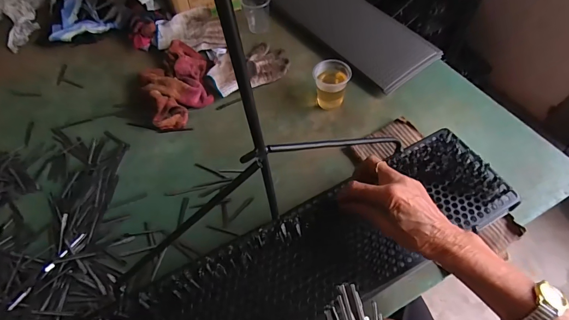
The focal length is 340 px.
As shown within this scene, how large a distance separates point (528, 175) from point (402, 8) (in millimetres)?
843

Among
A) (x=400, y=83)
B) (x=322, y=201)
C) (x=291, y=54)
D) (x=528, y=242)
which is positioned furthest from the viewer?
(x=528, y=242)

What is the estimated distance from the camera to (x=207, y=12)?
2.583ft

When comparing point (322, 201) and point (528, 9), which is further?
point (528, 9)

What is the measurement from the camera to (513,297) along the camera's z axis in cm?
32.5

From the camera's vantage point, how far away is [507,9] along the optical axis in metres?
1.24

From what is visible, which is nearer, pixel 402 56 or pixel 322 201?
pixel 322 201

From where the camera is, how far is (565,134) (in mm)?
1281

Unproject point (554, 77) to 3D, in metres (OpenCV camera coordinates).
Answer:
(0.991, -0.304, 1.235)

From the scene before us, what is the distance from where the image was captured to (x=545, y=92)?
4.239 feet

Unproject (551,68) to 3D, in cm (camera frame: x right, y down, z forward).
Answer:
(97.7, -33.5, 123.2)

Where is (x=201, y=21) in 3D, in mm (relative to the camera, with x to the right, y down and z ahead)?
(-194, -324, 786)

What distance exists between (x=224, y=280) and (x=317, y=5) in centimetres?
67.8

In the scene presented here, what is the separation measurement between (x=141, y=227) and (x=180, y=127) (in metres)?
0.20

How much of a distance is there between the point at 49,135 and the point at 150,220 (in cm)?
29.0

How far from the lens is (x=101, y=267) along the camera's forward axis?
485mm

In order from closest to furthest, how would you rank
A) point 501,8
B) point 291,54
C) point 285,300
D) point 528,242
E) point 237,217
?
point 285,300, point 237,217, point 291,54, point 528,242, point 501,8

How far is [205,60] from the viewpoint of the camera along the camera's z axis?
0.72 m

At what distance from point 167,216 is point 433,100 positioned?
52.9cm

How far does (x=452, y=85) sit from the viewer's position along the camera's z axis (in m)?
0.66

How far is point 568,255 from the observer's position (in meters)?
1.10

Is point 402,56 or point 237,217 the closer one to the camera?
point 237,217

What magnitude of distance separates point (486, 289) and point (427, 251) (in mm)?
64
